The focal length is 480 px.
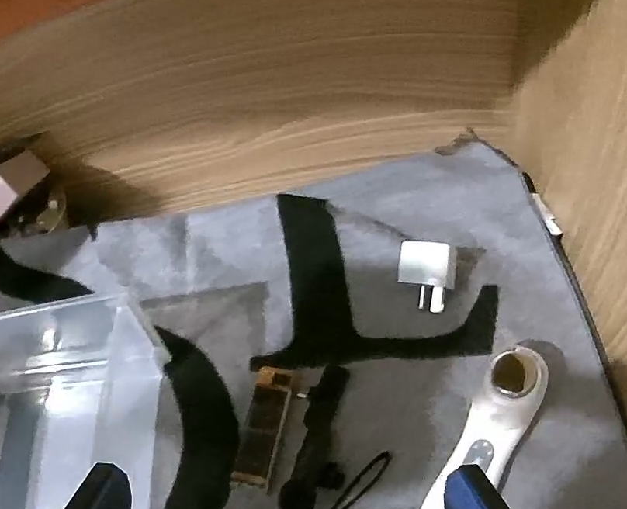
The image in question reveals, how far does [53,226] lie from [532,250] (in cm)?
39.1

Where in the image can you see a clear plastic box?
(27, 426)

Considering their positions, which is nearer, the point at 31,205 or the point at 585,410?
the point at 585,410

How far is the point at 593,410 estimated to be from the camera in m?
0.26

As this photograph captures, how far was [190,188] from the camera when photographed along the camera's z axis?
1.481 ft

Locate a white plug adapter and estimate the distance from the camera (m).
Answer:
(425, 271), 0.311 m

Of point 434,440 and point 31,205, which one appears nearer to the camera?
point 434,440

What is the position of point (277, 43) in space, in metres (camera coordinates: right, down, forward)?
(-0.026, -0.172, 0.361)

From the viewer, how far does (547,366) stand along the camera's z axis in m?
0.28

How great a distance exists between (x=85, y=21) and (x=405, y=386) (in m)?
0.36

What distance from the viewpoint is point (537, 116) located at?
35.8 cm

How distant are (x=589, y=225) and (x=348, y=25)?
23.5 centimetres

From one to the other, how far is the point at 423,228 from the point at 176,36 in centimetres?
24.7

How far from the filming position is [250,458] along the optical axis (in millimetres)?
255

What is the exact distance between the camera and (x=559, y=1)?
0.27 meters

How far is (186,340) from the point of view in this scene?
328 mm

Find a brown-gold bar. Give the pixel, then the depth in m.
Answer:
(268, 434), 0.265 m

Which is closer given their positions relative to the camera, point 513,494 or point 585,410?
point 513,494

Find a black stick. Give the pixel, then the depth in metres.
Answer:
(316,434), 0.268 metres

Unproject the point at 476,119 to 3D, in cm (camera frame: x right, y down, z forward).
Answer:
(15.3, -13.2, 42.4)

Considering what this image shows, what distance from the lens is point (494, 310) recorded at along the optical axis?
315 mm
